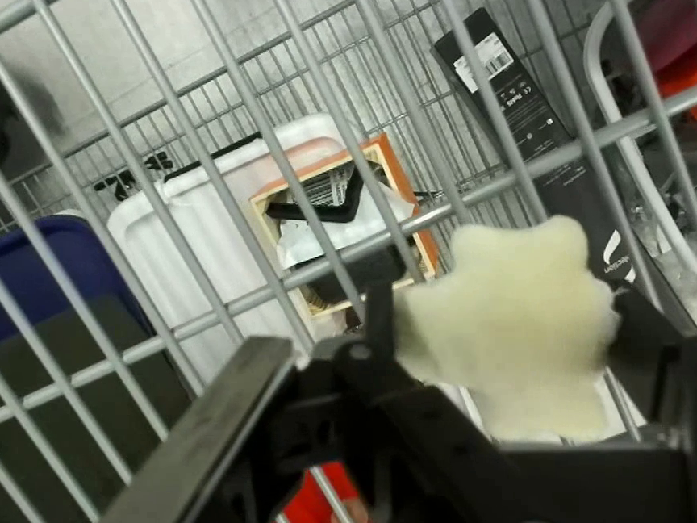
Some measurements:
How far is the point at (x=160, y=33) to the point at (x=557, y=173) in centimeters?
59.3
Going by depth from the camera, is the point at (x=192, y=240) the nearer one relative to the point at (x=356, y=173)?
nope
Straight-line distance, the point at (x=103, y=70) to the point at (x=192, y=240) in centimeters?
41.1
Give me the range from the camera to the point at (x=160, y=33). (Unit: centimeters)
86.4
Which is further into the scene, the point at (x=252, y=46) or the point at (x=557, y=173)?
point at (x=252, y=46)
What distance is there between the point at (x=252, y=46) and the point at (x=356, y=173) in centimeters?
40.5
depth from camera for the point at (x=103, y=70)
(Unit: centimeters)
89.2
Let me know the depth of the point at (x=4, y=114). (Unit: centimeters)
84.2
